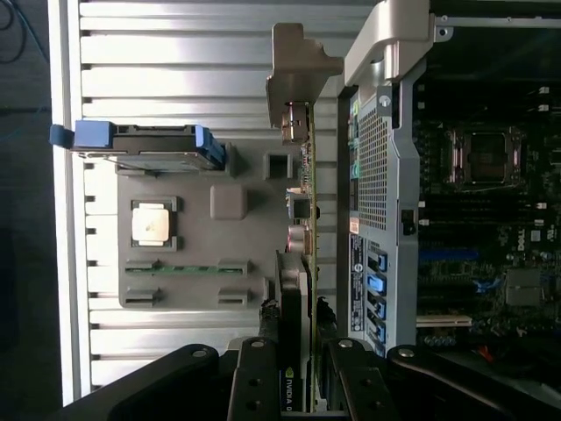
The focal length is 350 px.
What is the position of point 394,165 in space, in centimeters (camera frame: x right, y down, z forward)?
(9.0, -3.8, 26.9)

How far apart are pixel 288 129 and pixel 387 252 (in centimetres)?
17.4

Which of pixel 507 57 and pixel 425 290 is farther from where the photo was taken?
pixel 425 290

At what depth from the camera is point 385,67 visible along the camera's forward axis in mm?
274

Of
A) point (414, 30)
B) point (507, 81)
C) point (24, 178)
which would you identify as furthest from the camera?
point (24, 178)

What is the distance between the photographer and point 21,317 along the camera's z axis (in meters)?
1.320

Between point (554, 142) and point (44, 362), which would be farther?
point (44, 362)

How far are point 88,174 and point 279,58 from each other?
383mm

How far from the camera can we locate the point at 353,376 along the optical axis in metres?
0.087

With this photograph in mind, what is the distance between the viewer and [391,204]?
27.6 centimetres

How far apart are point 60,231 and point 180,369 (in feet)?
1.357

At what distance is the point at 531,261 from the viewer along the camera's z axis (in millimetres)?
424

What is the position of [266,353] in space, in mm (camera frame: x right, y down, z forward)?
(-4, 41, 102)

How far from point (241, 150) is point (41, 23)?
1.361m

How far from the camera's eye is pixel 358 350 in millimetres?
104

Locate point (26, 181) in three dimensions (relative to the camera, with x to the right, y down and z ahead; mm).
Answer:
(-965, -124, 1301)

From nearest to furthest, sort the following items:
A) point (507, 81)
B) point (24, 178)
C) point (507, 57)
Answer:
1. point (507, 57)
2. point (507, 81)
3. point (24, 178)

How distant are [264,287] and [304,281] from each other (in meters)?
0.278

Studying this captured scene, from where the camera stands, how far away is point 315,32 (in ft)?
1.379

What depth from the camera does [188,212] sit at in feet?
1.380

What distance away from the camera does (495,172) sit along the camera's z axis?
0.413 meters

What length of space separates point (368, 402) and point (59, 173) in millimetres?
461

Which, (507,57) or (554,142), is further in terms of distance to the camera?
(554,142)
